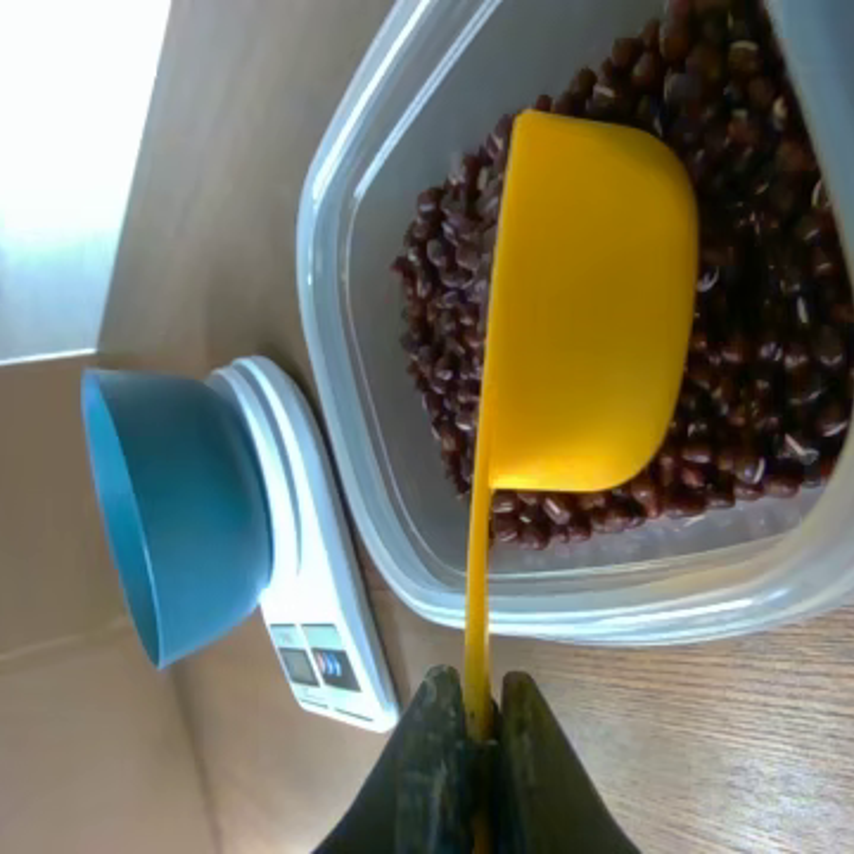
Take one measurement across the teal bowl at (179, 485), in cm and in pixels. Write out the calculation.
Actual span ≈ 14.0 cm
Opposite edges: (152, 376), (217, 636)
Span in the image = √((217 − 152)² + (636 − 376)²) = 268 px
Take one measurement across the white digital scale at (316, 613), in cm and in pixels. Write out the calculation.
Actual span ≈ 21.6 cm
Opposite edges: (244, 358), (347, 721)
Span in the image = √((347 − 244)² + (721 − 358)²) = 377 px
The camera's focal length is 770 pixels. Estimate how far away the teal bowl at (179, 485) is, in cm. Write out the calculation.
Distance from the camera = focal length × actual span / span in the image = 770 × 14.0 / 268 = 40.2 cm
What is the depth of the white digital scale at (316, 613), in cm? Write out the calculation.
Distance from the camera = focal length × actual span / span in the image = 770 × 21.6 / 377 = 44.1 cm
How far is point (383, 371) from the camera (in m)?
0.209
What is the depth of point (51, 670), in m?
1.061
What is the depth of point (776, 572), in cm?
9.7
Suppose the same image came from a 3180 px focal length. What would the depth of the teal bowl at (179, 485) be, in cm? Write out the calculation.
Distance from the camera = focal length × actual span / span in the image = 3180 × 14.0 / 268 = 166.1 cm
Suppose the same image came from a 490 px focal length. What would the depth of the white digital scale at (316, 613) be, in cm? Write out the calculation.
Distance from the camera = focal length × actual span / span in the image = 490 × 21.6 / 377 = 28.1 cm
